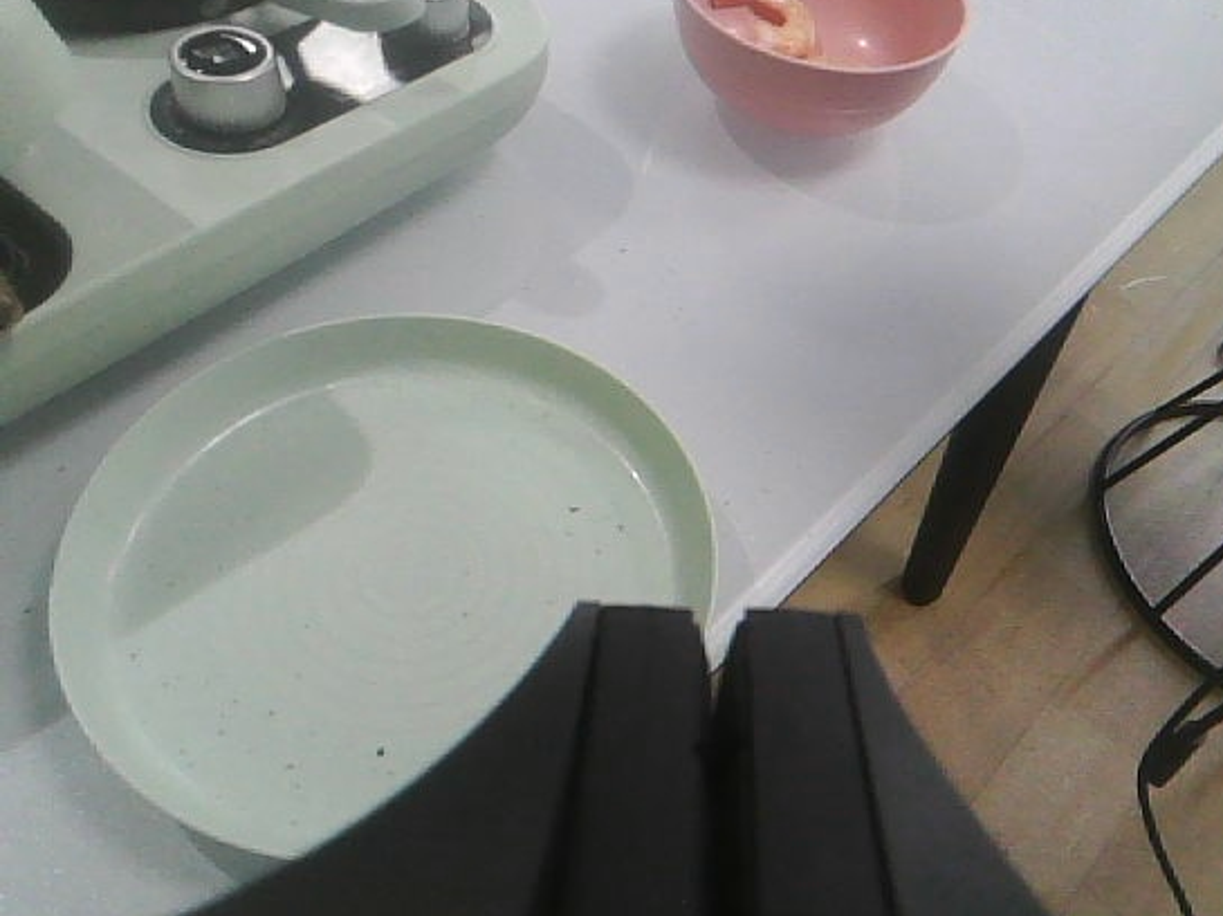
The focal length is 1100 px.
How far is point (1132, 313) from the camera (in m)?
1.729
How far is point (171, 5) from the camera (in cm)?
38.9
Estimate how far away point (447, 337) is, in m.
0.382
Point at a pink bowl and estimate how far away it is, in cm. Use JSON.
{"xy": [889, 14], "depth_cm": 53.4}
